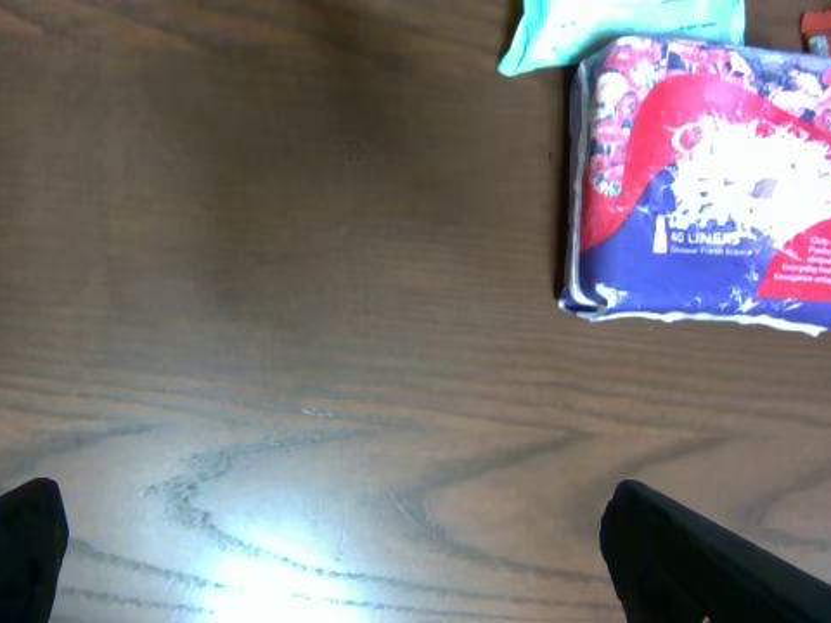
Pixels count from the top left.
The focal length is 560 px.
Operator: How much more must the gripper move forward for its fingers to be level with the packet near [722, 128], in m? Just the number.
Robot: 0.180
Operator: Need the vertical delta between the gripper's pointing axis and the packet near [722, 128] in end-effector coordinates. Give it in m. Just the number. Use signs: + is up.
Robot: +0.038
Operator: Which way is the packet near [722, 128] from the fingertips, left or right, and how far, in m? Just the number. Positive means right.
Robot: +0.168
